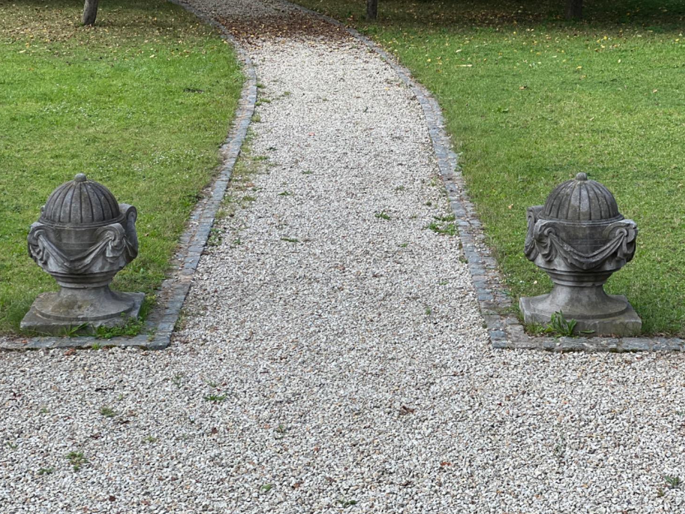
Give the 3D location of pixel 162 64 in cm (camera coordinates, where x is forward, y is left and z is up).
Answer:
(1684, 341, 362)

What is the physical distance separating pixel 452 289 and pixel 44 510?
3.95 meters

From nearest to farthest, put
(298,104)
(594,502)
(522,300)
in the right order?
(594,502) < (522,300) < (298,104)

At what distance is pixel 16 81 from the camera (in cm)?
1529

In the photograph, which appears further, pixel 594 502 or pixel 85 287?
pixel 85 287

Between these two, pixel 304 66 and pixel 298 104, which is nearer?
pixel 298 104

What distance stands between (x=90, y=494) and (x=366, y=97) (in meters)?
10.8

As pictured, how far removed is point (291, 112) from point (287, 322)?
740 cm

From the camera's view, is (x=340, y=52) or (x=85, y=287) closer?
(x=85, y=287)

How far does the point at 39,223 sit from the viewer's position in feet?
21.2

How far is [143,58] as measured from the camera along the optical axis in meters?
17.5

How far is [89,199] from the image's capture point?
6461 mm

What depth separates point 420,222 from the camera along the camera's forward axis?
9.15m

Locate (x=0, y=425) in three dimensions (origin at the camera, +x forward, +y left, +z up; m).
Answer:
(5.42, 2.08, -1.02)

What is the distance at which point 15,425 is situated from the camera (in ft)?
17.8

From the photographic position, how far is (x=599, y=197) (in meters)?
6.38

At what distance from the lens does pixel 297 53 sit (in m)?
18.7

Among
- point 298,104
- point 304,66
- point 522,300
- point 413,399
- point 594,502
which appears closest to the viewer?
point 594,502

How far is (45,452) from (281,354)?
1843 mm

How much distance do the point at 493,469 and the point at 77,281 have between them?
3408 mm

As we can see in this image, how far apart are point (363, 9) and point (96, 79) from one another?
11754mm

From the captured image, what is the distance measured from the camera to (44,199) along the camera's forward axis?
9.58 metres

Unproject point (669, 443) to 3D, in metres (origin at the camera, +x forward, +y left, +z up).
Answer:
(5.22, -1.90, -1.08)
